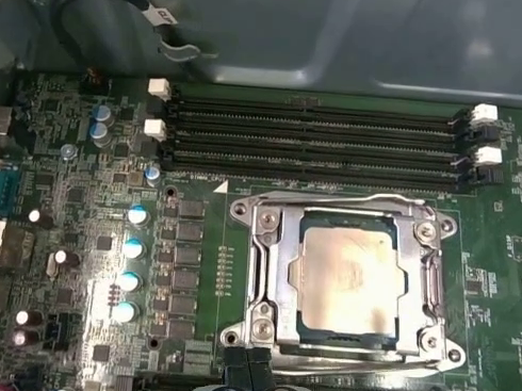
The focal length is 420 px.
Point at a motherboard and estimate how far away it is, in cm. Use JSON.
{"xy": [84, 221], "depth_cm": 18.9}
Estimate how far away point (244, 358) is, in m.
0.146
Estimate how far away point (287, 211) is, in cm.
18.6
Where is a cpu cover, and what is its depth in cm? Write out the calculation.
Pixel: (270, 275)
Edges: (343, 198), (343, 372)
Size in pixels = 372 - 198 = 174 px
True size ≈ 7.4 cm
Depth = focal length * true size / size in pixels = 420 * 7.4 / 174 = 17.9 cm
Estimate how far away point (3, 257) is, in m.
0.161
